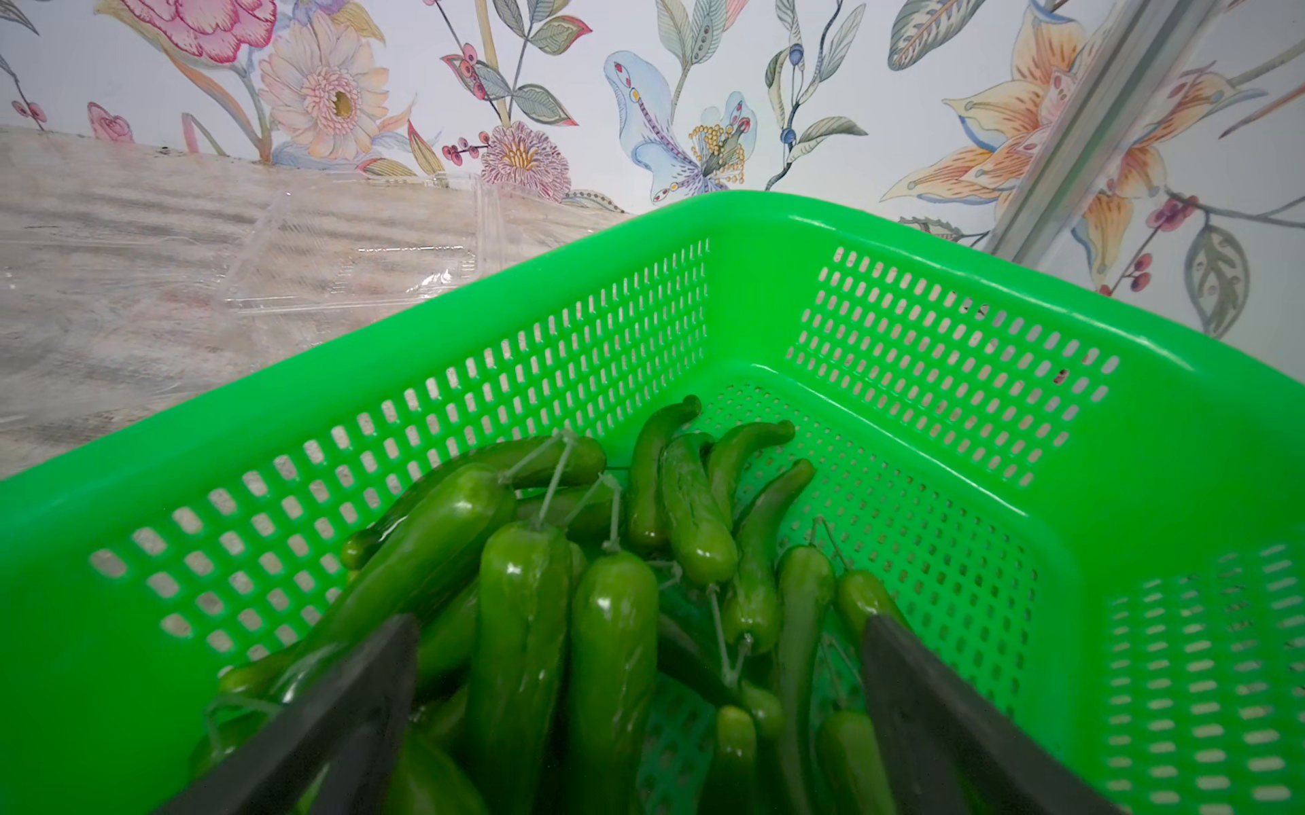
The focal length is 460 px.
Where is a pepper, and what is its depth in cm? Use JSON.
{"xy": [514, 683], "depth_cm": 9.4}
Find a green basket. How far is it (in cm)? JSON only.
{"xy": [1057, 456], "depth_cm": 22.1}
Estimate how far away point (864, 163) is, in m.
0.423
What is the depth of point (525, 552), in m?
0.099
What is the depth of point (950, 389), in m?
0.242
